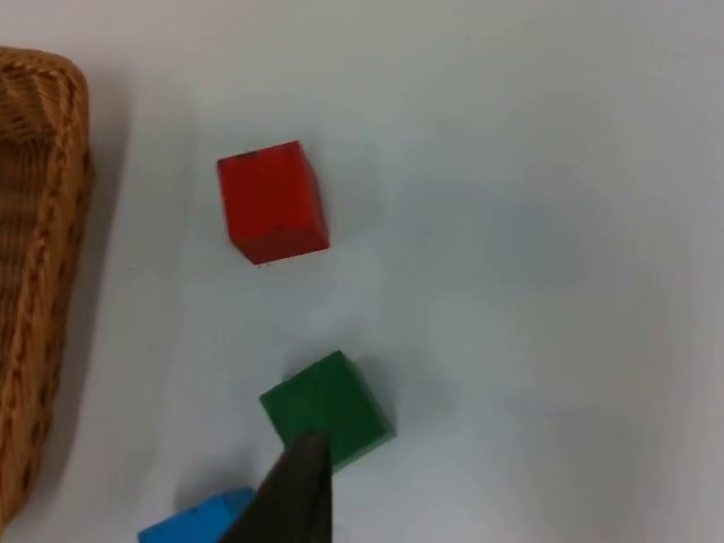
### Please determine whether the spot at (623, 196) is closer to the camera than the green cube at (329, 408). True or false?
false

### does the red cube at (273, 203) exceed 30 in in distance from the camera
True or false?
false

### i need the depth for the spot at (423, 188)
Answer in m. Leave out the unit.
0.422

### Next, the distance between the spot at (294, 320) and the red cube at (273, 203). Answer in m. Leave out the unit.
0.074

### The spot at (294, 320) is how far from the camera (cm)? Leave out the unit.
41.2

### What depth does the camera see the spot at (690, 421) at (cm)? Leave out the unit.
36.9

